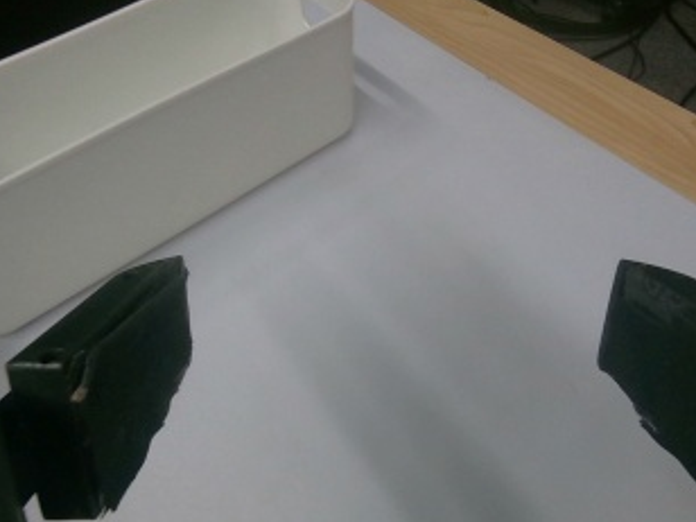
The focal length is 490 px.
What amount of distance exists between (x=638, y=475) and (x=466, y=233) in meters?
0.147

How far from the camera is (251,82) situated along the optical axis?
25.8cm

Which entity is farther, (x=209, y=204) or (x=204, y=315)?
(x=209, y=204)

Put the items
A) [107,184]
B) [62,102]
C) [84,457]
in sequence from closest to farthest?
[84,457] → [107,184] → [62,102]

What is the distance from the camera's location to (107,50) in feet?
0.950

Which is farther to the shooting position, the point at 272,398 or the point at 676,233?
the point at 676,233

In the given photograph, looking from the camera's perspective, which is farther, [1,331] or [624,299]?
[1,331]

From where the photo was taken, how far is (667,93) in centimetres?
128.3

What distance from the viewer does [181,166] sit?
0.879 feet

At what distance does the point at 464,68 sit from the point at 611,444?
28.1 cm

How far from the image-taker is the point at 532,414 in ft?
0.768

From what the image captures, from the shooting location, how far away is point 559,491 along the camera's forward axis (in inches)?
8.48

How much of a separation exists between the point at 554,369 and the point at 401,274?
0.308ft

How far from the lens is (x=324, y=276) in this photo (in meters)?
0.286

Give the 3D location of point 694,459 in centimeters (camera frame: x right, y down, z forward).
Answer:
(4.9, 2.8, 6.9)

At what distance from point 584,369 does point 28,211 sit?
0.913ft

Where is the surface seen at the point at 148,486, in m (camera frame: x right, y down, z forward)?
(-0.094, 0.106, 0.229)

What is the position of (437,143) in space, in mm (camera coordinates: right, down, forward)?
(61, -81, 337)

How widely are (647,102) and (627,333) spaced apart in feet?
1.214

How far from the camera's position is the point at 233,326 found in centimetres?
27.2

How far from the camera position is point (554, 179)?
312 mm

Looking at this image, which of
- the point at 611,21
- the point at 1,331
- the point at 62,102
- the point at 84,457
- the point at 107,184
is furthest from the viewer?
the point at 611,21

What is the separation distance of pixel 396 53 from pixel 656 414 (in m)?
0.374
